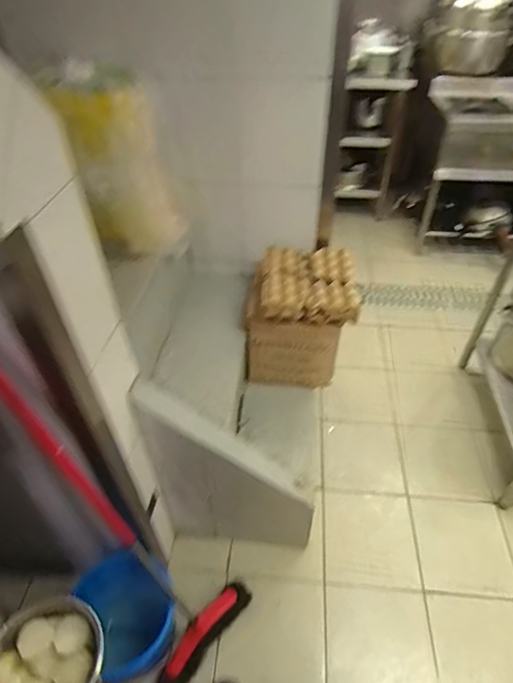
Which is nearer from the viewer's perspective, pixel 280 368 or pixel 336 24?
pixel 336 24

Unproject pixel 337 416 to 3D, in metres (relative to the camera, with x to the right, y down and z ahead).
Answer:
(0.341, 0.313, 1.784)

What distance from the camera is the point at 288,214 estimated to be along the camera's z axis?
1.458 meters

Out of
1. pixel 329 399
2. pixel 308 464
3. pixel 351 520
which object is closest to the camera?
pixel 308 464

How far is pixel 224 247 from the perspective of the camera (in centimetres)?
144.1

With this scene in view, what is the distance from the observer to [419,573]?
1.349 m

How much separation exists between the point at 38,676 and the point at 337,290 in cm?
106.6

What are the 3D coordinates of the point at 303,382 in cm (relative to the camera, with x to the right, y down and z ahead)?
(16.2, 13.9, 146.3)

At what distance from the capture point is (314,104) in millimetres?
1217

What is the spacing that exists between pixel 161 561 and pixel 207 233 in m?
0.981

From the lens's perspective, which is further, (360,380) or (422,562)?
(360,380)

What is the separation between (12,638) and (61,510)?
68.1 cm

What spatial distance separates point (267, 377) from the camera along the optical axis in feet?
4.923

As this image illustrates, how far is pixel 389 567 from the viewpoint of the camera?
1364 millimetres

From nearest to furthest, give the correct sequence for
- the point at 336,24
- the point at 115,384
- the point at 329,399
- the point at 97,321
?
the point at 97,321 → the point at 115,384 → the point at 336,24 → the point at 329,399

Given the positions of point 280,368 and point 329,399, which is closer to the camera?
point 280,368

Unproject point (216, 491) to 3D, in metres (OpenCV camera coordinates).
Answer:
(-0.123, 0.464, 1.338)

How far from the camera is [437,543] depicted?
1408 mm

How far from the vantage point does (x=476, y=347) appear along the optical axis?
6.146ft

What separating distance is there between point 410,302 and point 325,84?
140.4 centimetres

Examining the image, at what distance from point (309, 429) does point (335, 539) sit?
1.295 feet

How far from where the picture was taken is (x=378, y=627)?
1.240m

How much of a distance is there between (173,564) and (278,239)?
1154 mm
